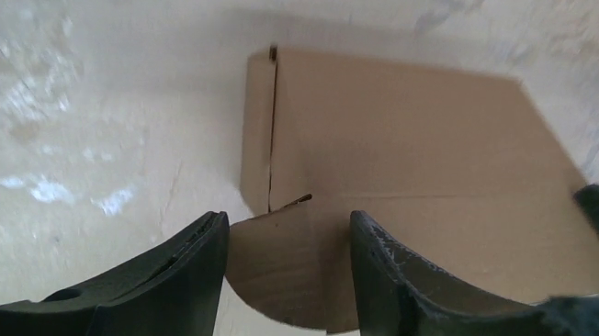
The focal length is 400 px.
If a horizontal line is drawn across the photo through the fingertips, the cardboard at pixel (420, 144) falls above it.
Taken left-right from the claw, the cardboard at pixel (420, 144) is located 6.3cm right.
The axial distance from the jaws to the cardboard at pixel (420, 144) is 5.2cm.
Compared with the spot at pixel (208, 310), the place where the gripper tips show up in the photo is higher.
